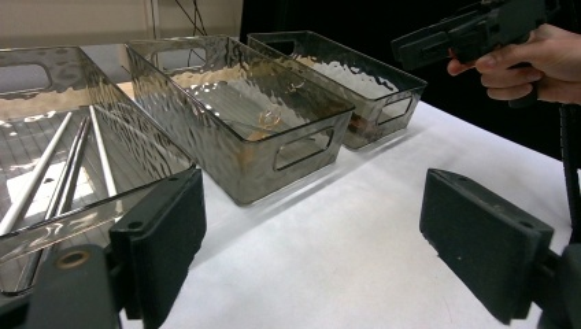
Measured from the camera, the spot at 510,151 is 47.8 centimetres away.
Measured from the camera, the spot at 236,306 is 21.1 centimetres away.
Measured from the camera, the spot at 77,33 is 124.8 centimetres away.
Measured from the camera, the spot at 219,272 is 22.9 centimetres away.
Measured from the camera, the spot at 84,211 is 16.1 centimetres away.
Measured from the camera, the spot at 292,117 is 41.1 centimetres away.
